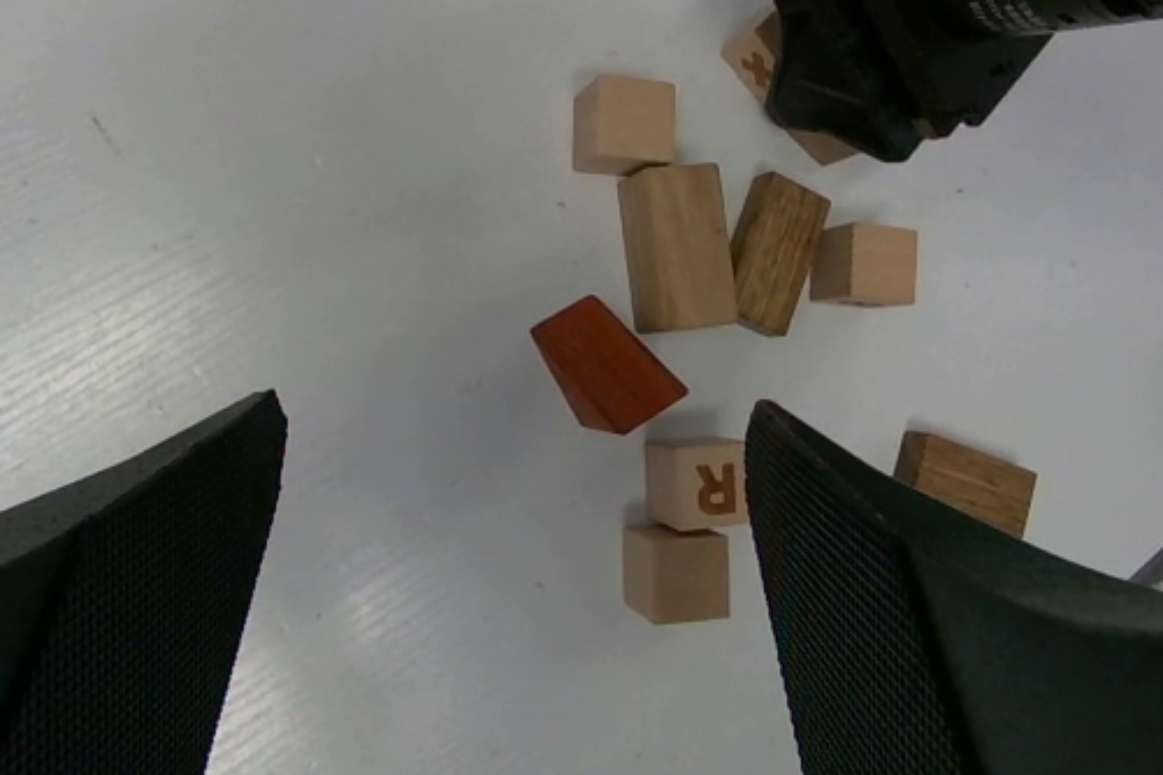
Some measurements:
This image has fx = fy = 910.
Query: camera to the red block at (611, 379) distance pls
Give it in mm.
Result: 320
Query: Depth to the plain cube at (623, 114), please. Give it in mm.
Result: 325
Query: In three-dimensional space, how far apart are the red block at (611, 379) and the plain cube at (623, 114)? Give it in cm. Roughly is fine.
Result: 9
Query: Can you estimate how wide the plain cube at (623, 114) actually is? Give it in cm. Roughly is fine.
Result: 4
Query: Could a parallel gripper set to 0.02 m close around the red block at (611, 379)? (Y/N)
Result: N.
